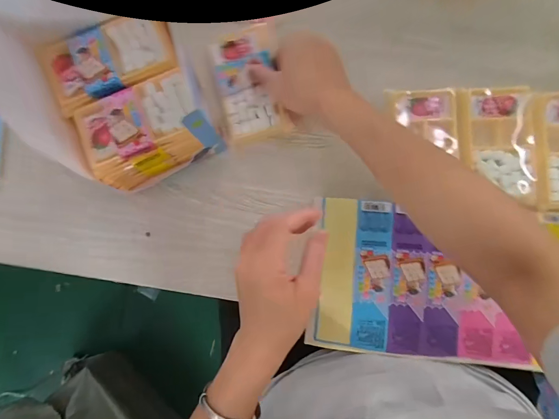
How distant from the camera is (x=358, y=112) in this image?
0.293 m

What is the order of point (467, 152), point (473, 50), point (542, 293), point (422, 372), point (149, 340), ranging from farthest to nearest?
point (149, 340) → point (473, 50) → point (467, 152) → point (422, 372) → point (542, 293)

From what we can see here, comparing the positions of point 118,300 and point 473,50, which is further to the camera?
point 118,300

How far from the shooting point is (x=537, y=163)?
36.1cm

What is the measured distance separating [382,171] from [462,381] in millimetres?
238

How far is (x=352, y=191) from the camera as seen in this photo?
397 millimetres

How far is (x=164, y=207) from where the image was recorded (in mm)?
430

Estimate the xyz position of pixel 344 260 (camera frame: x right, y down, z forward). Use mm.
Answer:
(79, 62, 388)

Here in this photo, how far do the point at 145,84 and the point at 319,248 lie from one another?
253mm

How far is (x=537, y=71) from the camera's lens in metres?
0.395

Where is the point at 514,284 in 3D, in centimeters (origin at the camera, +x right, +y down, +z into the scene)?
(17.6, 5.6, 24.1)

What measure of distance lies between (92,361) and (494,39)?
1.262m

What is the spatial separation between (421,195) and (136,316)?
1009mm

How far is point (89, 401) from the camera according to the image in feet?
2.793

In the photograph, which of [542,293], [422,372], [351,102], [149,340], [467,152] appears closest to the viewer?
[542,293]

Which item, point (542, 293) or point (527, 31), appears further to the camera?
point (527, 31)

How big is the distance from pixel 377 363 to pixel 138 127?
35.3 centimetres

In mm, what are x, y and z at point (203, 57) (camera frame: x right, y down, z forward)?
(-94, -186, 394)

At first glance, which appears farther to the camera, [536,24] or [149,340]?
[149,340]

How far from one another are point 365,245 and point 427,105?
180 mm

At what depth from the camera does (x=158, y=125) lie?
0.334m

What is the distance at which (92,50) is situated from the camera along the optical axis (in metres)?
0.349

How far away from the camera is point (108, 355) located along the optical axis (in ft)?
3.345
